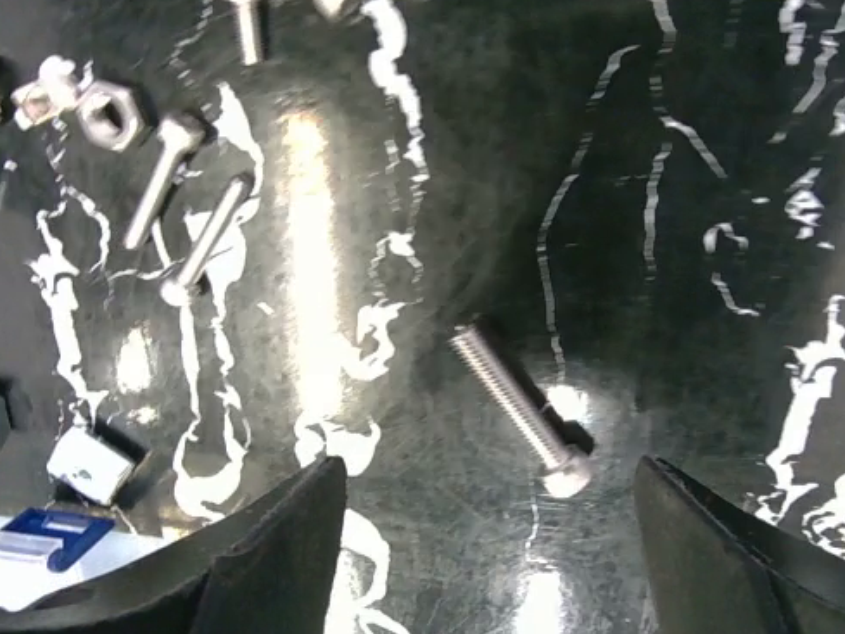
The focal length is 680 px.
In the pointing direction, the distance still to close between the jaws and the tiny silvery screw seen at <567, 465> is 0.4 inches.
The approach-axis offset between the TCP and the small screw seen at <180, 132> is 2.2 inches.
To bring the tool in line with the small screw seen at <180, 132>, nudge it left.
In this image, the tiny silvery screw seen at <567, 465> sits on the gripper's right.
